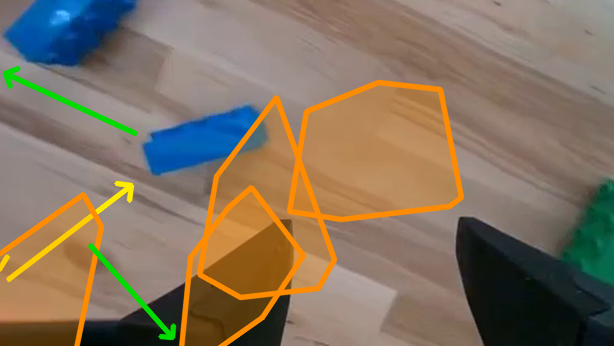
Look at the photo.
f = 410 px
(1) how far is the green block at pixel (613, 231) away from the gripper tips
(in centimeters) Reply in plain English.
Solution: Distance from the fingertips to the green block at pixel (613, 231): 19.0 cm.
